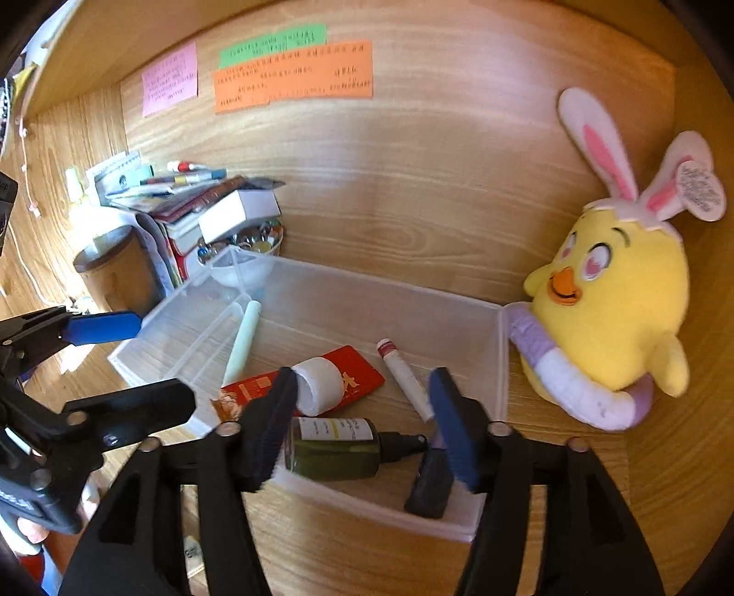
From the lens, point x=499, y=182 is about 23.6 cm away.
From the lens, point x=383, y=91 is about 21.6 cm away.
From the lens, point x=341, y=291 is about 24.0 cm away.
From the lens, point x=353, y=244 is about 33.5 cm away.
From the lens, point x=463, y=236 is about 28.5 cm away.
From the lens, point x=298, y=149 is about 28.1 cm away.
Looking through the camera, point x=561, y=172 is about 20.2 cm away.
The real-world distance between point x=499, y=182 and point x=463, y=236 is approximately 7.2 cm.
